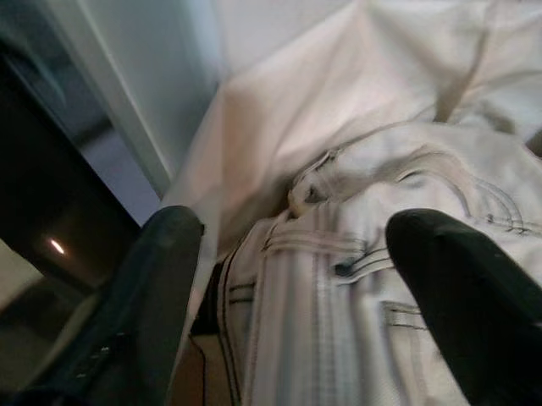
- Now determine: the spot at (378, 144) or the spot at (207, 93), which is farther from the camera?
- The spot at (378, 144), I'd say.
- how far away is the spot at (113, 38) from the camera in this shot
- 16.2 cm from the camera.
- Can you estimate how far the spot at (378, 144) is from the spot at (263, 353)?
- 13.9 cm or so.
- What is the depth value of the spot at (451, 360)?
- Somewhere near 7.4 cm.
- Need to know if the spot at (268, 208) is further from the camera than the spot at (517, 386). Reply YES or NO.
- YES
